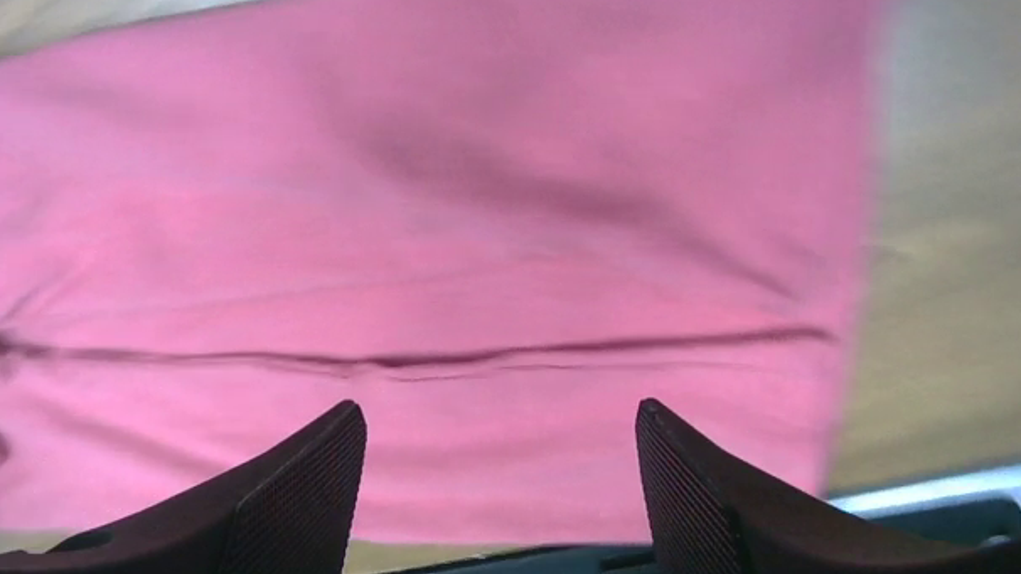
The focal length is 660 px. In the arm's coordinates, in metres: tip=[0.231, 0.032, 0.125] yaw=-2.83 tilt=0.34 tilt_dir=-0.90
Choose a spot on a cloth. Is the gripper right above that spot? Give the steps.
Cloth: at (524, 194)
Spot straight below the gripper: (543, 218)
Offset right in the picture ≈ -0.006 m
Offset up in the picture ≈ 0.009 m
Picture right, in the arm's axes = (cos(yaw), sin(yaw)) = (cos(-2.83), sin(-2.83)) = (-0.952, -0.307)
Picture up, in the arm's axes = (-sin(yaw), cos(yaw)) = (0.307, -0.952)
Move = offset right * picture right + offset up * picture up = -0.006 * (-0.952, -0.307) + 0.009 * (0.307, -0.952) = (0.008, -0.007) m
New position = tip + move = (0.231, 0.032) + (0.008, -0.007) = (0.239, 0.025) m
Distance to move = sqrt(0.008^2 + (-0.007)^2) = 0.011 m
Lined up (within 0.02 m)? 0.011 < 0.02, so yes
